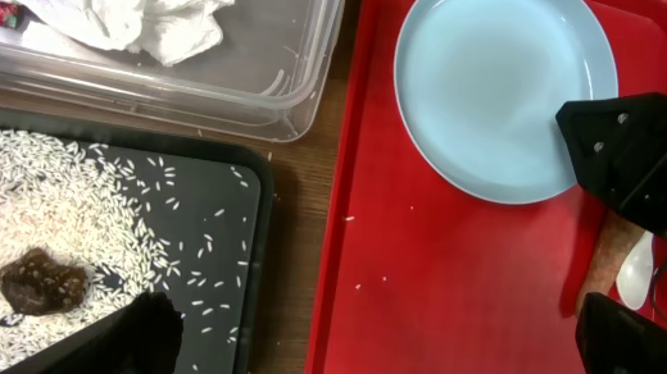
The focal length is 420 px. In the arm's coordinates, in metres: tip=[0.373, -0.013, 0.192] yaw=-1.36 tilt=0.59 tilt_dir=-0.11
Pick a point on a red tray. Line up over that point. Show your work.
Red tray: at (453, 269)
Where the gripper would land: (317, 241)
Offset right in the picture ≈ 0.101 m
Offset up in the picture ≈ -0.022 m
Picture right, in the arm's axes = (cos(yaw), sin(yaw)) = (cos(-1.36), sin(-1.36)) = (0.209, -0.978)
Picture up, in the arm's axes = (-sin(yaw), cos(yaw)) = (0.978, 0.209)
Move = offset right · picture right + offset up · picture up = 0.101 · (0.209, -0.978) + (-0.022) · (0.978, 0.209) = (0.000, -0.103) m
Goal = tip + move = (0.373, -0.013) + (0.000, -0.103) = (0.373, -0.116) m
Length of the move = √(0.000² + (-0.103)²) = 0.103 m
Already lined up (within 0.02 m)? 0.103 ≥ 0.02, so no
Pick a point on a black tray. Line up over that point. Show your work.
Black tray: at (200, 158)
Where the gripper would land: (317, 241)
Offset right in the picture ≈ -0.079 m
Offset up in the picture ≈ 0.056 m
Picture right, in the arm's axes = (cos(yaw), sin(yaw)) = (cos(-1.36), sin(-1.36)) = (0.209, -0.978)
Picture up, in the arm's axes = (-sin(yaw), cos(yaw)) = (0.978, 0.209)
Move = offset right · picture right + offset up · picture up = -0.079 · (0.209, -0.978) + 0.056 · (0.978, 0.209) = (0.038, 0.089) m
Goal = tip + move = (0.373, -0.013) + (0.038, 0.089) = (0.411, 0.076) m
Length of the move = √(0.038² + 0.089²) = 0.097 m
Already lined up (within 0.02 m)? 0.097 ≥ 0.02, so no
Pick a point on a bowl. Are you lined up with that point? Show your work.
Bowl: at (504, 51)
Where the gripper would land: (317, 241)
Offset right in the picture ≈ 0.139 m
Offset up in the picture ≈ 0.145 m
Picture right, in the arm's axes = (cos(yaw), sin(yaw)) = (cos(-1.36), sin(-1.36)) = (0.209, -0.978)
Picture up, in the arm's axes = (-sin(yaw), cos(yaw)) = (0.978, 0.209)
Move = offset right · picture right + offset up · picture up = 0.139 · (0.209, -0.978) + 0.145 · (0.978, 0.209) = (0.171, -0.106) m
Goal = tip + move = (0.373, -0.013) + (0.171, -0.106) = (0.544, -0.119) m
Length of the move = √(0.171² + (-0.106)²) = 0.201 m
Lined up (within 0.02 m)? 0.201 ≥ 0.02, so no
